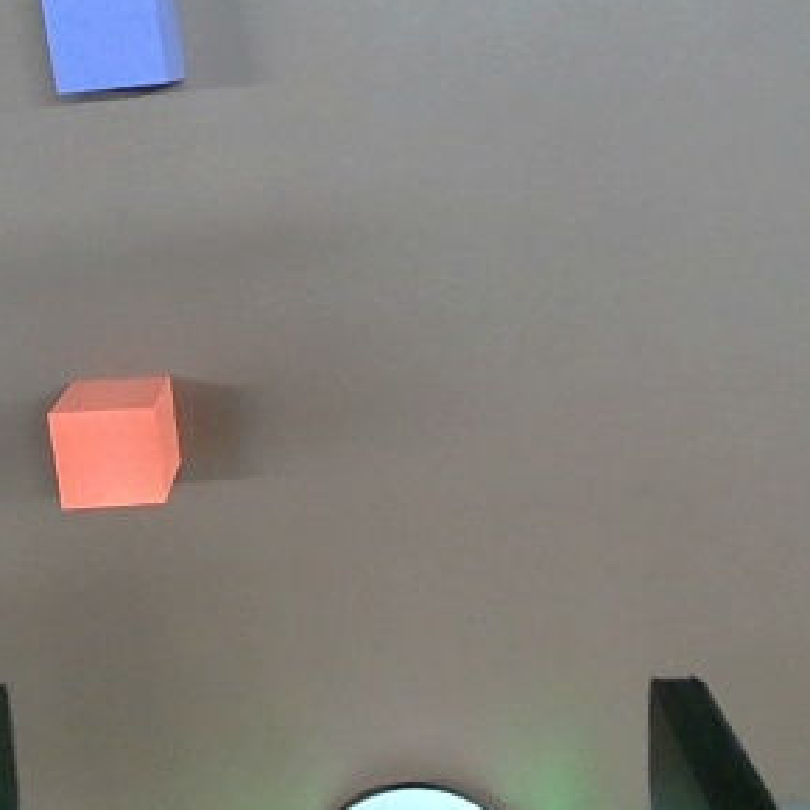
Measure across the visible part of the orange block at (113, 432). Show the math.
Actual span ≈ 7.5 cm
Edges: (110, 381), (118, 504)
Span in the image = sqrt((118 - 110)^2 + (504 - 381)^2) = 123 px
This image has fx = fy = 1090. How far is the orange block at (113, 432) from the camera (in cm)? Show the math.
Depth = focal length * actual span / span in the image = 1090 * 7.5 / 123 = 66.5 cm
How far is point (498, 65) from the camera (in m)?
0.632
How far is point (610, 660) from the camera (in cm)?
73.5
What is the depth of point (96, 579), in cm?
71.3
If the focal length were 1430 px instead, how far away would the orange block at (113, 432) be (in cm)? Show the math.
Depth = focal length * actual span / span in the image = 1430 * 7.5 / 123 = 87.2 cm
